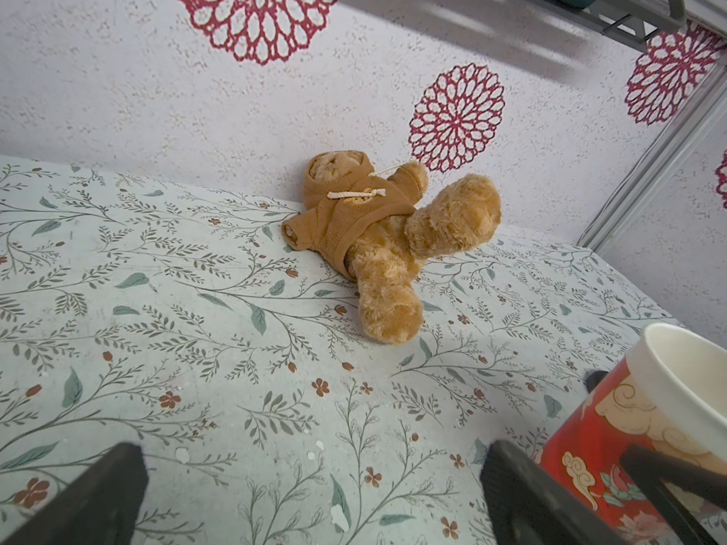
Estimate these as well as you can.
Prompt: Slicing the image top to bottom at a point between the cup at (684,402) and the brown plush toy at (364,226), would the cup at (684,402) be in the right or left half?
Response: right

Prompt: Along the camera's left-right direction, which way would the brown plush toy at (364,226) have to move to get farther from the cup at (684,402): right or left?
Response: left

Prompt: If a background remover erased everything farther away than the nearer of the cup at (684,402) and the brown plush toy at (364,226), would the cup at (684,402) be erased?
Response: no

